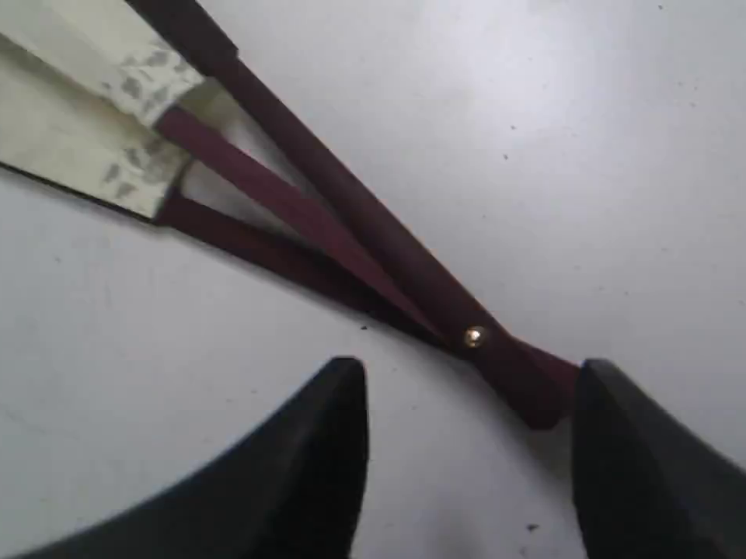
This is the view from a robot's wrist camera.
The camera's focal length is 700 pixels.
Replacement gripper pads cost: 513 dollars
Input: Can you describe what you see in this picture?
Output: A partly opened folding fan with dark reddish-brown ribs and a cream patterned leaf lies on a pale surface, with two dark, blurry gripper fingers at the bottom.
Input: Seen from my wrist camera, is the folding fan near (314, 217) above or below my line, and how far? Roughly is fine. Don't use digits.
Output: Nine millimetres up
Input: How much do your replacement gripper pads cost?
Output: The replacement gripper pads cost 513 dollars.
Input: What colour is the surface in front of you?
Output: Pale grey or off-white
